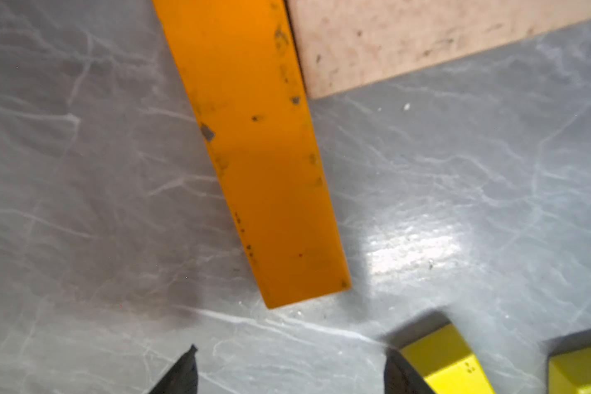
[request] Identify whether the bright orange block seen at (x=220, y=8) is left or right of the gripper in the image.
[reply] Left.
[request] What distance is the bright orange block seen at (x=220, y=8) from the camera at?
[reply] About 62 millimeters.
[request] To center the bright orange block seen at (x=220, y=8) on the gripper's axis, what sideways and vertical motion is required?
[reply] 16 millimeters left and 97 millimeters up.
